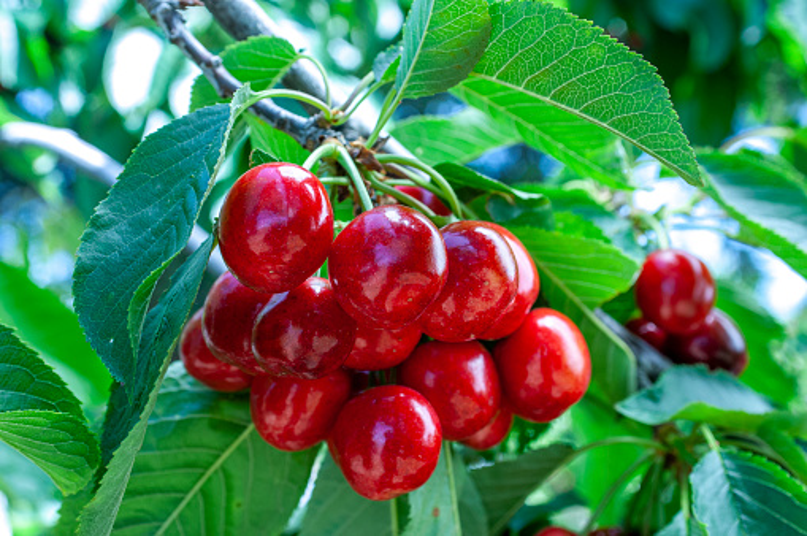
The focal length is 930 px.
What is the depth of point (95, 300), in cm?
17.0
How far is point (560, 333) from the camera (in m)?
0.209
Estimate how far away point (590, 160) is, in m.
0.244
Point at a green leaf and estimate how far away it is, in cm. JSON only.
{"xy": [146, 229], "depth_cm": 17.3}
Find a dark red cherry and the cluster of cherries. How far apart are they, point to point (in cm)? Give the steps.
Dark red cherry: pixel (276, 227), depth ≈ 17.0 cm
Cluster of cherries: pixel (378, 332), depth ≈ 19.2 cm
Offset across the image ≈ 2.7 cm
Depth offset = 19.2 − 17.0 = 2.2 cm
Total distance = √(offset across the image² + depth offset²) = √(2.7² + 2.2²) = 3.5 cm
